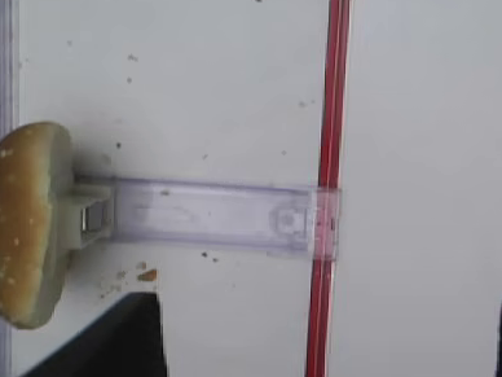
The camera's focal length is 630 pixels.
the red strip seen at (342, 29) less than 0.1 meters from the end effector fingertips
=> no
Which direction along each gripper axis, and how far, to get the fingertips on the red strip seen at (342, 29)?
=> right by 0.007 meters, up by 0.023 meters and forward by 0.221 meters
